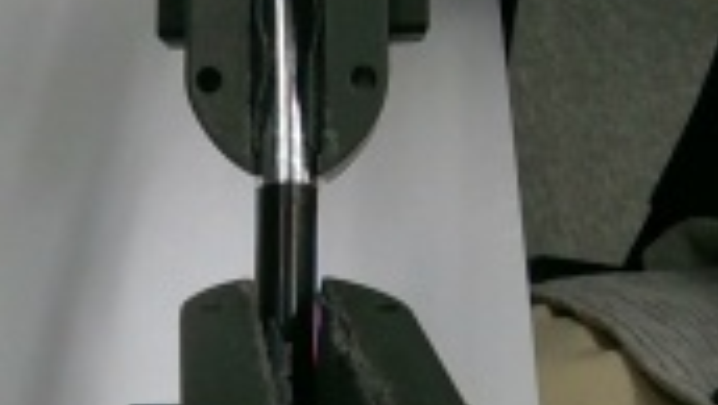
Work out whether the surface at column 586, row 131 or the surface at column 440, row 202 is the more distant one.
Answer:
surface at column 586, row 131
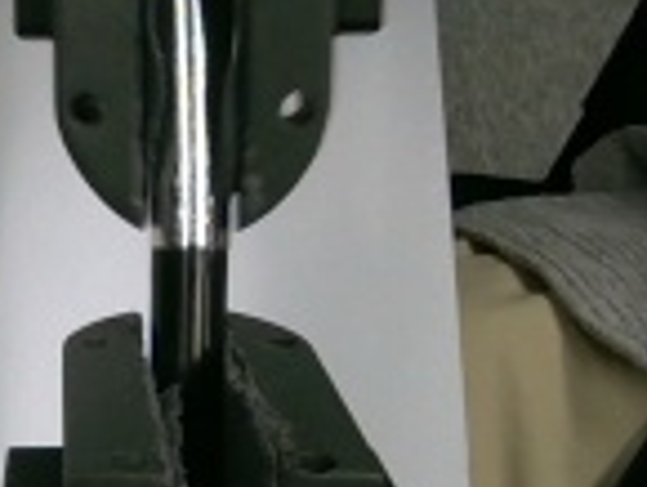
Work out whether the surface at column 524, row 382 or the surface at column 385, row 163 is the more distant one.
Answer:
surface at column 524, row 382
